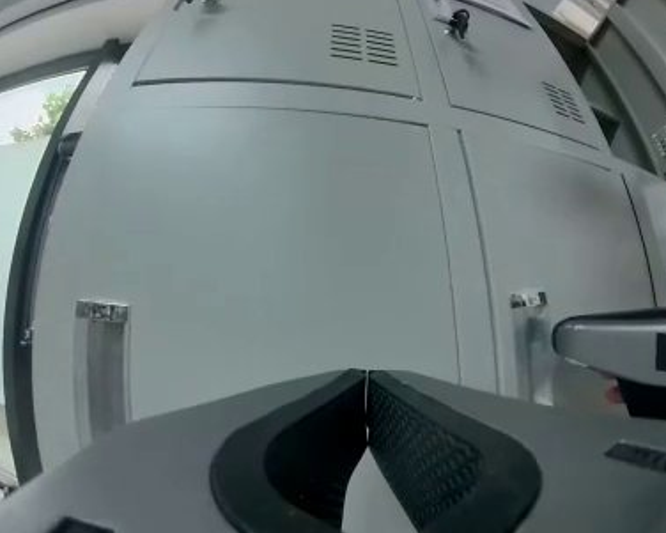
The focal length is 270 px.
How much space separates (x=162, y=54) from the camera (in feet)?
0.61

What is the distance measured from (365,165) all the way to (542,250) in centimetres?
16.9

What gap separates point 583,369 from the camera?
170mm

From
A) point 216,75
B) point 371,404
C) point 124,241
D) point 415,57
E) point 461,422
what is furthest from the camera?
point 415,57

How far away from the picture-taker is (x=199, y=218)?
0.16 metres

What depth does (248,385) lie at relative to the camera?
147 millimetres

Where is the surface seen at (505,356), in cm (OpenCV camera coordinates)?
(12.2, 6.9, 16.7)

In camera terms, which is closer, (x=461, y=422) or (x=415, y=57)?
(x=461, y=422)

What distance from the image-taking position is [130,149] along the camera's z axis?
0.547 ft

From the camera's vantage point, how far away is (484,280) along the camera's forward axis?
177 mm

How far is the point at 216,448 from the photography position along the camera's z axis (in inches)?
2.13

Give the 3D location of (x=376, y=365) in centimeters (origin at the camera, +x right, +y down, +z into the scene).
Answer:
(2.5, 6.1, 15.8)

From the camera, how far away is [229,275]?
0.16 metres

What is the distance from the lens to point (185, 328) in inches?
5.88

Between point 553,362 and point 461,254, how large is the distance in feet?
0.40

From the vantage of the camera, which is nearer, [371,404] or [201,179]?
[371,404]

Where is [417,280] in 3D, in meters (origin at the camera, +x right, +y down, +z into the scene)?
(0.055, 0.010, 0.171)

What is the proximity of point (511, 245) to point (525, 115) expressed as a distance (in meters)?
0.17

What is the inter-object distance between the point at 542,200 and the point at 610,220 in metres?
0.13

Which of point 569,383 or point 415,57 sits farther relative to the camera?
point 415,57

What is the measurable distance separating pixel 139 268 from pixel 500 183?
281mm

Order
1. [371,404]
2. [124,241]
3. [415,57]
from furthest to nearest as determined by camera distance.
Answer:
[415,57] → [124,241] → [371,404]

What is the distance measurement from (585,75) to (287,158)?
0.86 metres
